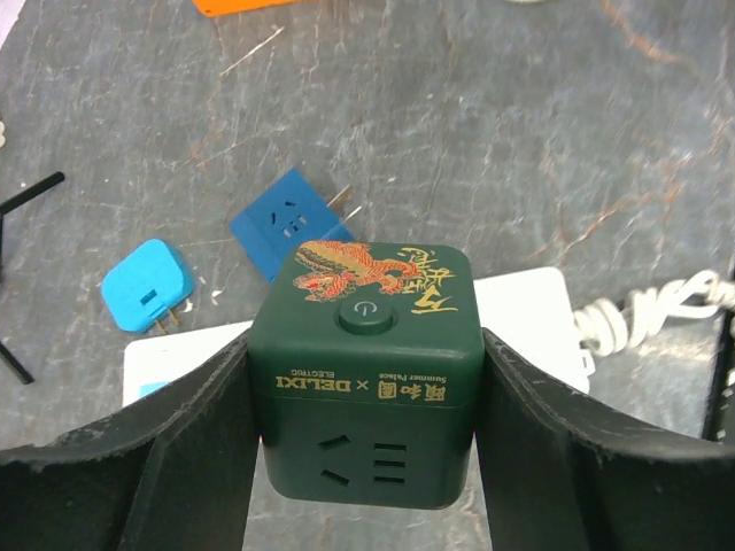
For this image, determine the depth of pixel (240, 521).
around 0.116 m

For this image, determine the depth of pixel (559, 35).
around 0.362 m

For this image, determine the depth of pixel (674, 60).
around 0.334 m

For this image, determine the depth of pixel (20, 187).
around 0.469 m

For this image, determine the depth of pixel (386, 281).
around 0.133 m

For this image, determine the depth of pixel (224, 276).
around 0.383 m

